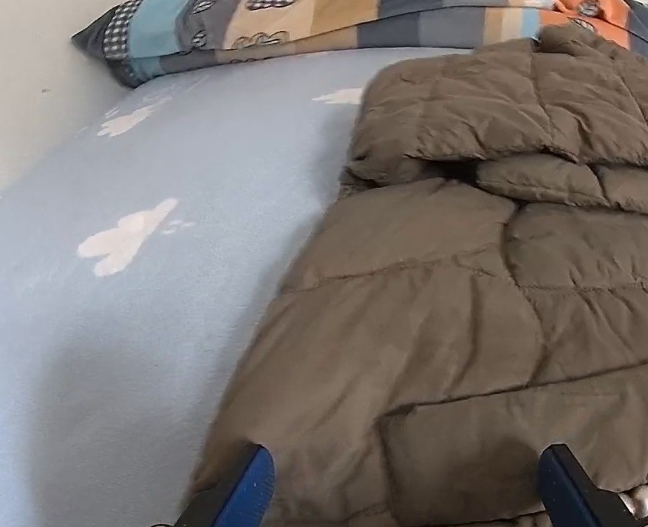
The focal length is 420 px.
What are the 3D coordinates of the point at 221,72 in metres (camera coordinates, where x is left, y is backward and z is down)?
(0.208, -0.727, -0.369)

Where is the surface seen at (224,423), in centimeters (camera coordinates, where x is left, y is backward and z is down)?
(3.4, -12.5, 4.9)

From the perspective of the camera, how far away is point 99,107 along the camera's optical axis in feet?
2.58

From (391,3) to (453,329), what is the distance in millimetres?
700

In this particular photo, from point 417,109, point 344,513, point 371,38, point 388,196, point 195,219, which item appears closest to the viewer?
point 344,513

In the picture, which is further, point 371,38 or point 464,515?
point 371,38

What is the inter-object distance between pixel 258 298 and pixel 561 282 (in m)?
0.16

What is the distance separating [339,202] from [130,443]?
16.6 centimetres

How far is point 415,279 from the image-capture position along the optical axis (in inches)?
6.35

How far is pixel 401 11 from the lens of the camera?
63.3cm

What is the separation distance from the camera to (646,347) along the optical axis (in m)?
0.12

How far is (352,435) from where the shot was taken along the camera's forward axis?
0.388 ft

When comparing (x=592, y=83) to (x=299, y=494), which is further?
(x=592, y=83)

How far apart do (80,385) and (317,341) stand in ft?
0.54

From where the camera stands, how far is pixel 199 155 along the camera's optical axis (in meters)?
0.41

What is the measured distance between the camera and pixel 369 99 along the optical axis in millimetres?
293

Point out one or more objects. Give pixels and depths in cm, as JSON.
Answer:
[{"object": "light blue cloud-print sheet", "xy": [93, 292], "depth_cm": 27.3}, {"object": "patchwork quilt roll", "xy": [341, 15], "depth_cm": 66.4}, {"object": "large olive-brown quilted puffer jacket", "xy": [580, 307], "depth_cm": 14.2}]

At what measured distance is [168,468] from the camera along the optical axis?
0.538ft
